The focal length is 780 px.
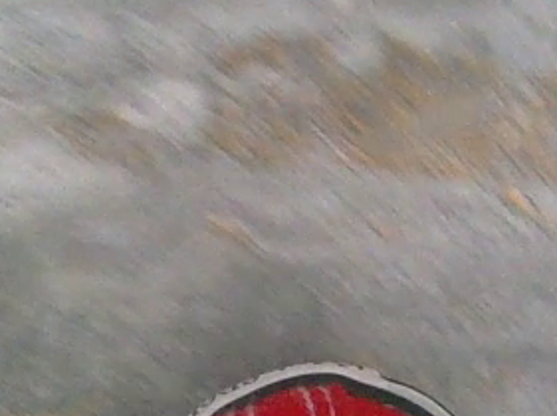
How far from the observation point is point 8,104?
154 mm

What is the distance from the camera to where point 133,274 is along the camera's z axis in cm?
15.0

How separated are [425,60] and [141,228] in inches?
2.58

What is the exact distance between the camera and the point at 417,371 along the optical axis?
0.491 feet

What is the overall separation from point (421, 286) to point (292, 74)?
49 mm

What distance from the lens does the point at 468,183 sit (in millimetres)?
155

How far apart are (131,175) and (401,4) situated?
0.064 meters

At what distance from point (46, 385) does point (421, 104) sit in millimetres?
92

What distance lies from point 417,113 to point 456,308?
3.9 cm

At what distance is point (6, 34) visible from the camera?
0.156m

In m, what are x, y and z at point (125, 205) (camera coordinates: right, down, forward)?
(-0.030, 0.000, 0.152)

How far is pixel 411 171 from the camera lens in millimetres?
155

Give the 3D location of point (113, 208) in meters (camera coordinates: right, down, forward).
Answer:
(-0.032, 0.000, 0.152)

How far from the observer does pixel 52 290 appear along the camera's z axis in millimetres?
149

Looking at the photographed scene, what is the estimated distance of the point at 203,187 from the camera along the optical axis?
0.153m

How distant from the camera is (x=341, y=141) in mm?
155

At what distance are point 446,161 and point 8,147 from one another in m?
0.086

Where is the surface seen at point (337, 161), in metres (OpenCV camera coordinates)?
(0.012, -0.009, 0.155)
